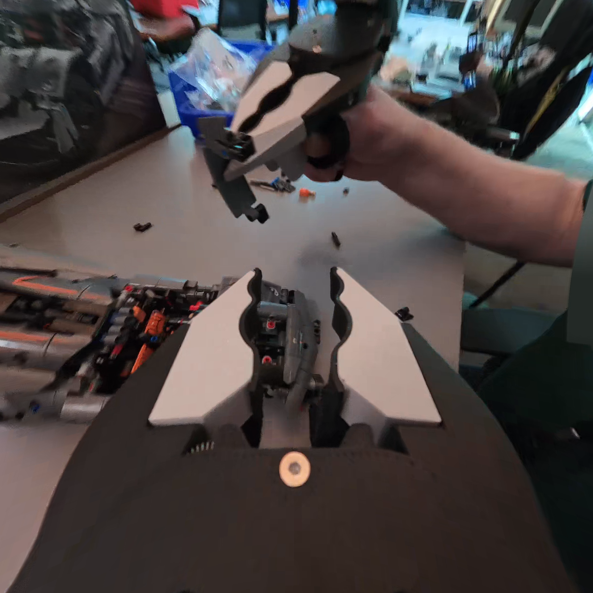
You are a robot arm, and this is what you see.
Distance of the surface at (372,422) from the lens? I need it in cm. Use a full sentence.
The distance between the lens and the surface at (372,422) is 6.4 cm.

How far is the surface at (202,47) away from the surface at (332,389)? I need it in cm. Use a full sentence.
distance from the surface at (202,47) to the surface at (332,389) is roughly 64.1 cm

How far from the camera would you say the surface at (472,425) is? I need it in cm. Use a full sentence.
Looking through the camera, the surface at (472,425) is about 6.0 cm away.

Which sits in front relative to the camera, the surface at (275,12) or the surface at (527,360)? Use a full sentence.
Weighing the surface at (275,12) against the surface at (527,360) for camera distance, the nearer is the surface at (527,360).

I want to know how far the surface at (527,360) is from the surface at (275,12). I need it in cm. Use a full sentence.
The distance of the surface at (527,360) from the surface at (275,12) is about 355.4 cm.

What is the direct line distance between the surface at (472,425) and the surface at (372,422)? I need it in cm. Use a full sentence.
The actual distance between the surface at (472,425) and the surface at (372,422) is close to 2.3 cm.

